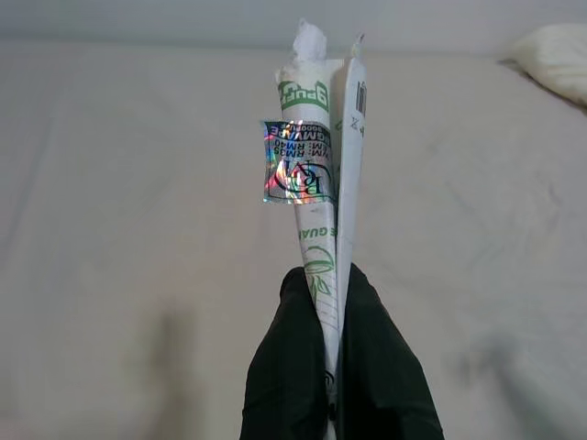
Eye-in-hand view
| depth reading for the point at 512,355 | 33 centimetres. |
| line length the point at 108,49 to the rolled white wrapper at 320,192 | 94 centimetres. |
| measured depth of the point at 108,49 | 83 centimetres. |
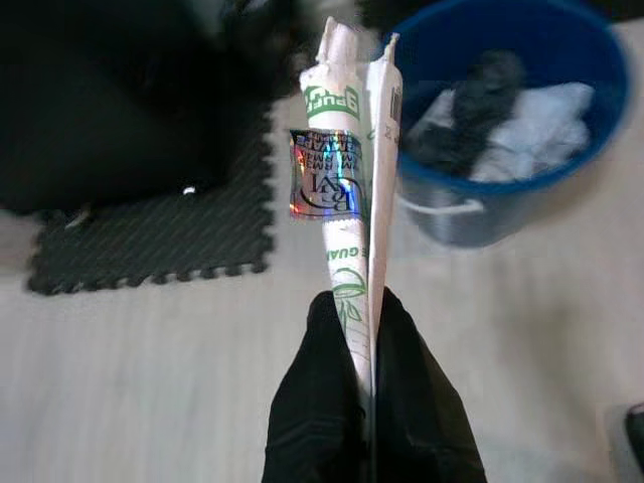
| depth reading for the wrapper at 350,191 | 9 centimetres. |
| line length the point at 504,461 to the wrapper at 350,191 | 68 centimetres. |
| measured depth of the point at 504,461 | 61 centimetres. |
